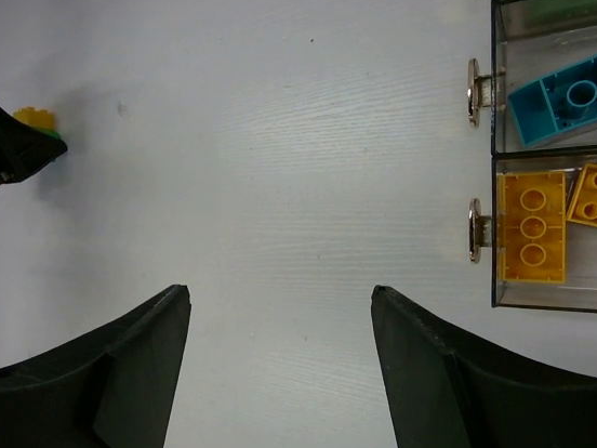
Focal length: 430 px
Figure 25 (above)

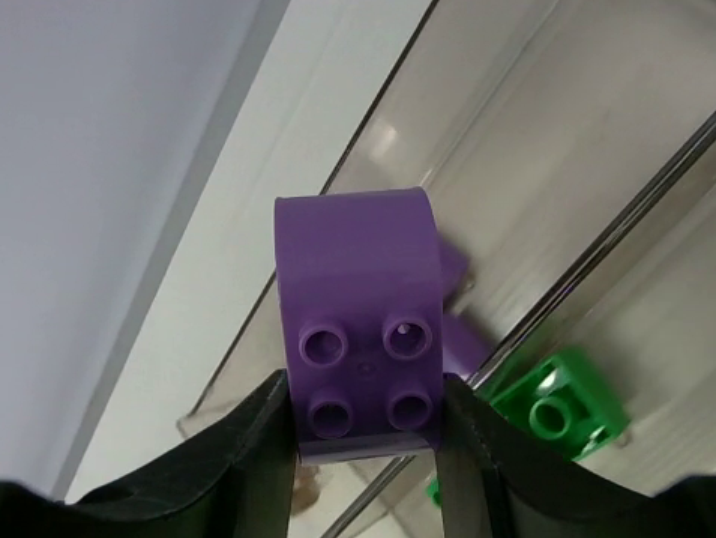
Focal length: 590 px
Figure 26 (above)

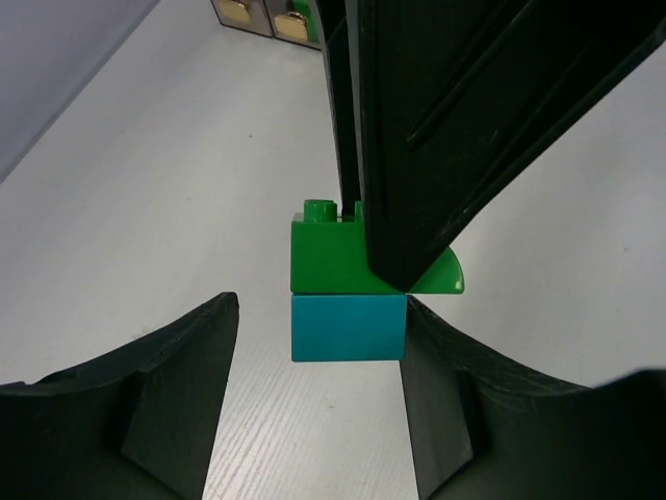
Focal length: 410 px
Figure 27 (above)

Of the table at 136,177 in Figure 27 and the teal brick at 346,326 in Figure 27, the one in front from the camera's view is the teal brick.
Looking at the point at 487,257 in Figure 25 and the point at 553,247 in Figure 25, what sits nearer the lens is the point at 553,247 in Figure 25.
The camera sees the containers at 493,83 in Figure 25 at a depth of 0.22 meters.
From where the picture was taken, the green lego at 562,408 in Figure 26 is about 0.18 meters away.
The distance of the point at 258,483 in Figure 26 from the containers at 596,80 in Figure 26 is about 0.17 meters.
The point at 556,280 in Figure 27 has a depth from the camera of 0.33 meters.
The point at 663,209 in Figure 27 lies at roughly 0.35 meters from the camera.
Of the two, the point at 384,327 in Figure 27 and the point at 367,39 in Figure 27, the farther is the point at 384,327 in Figure 27.
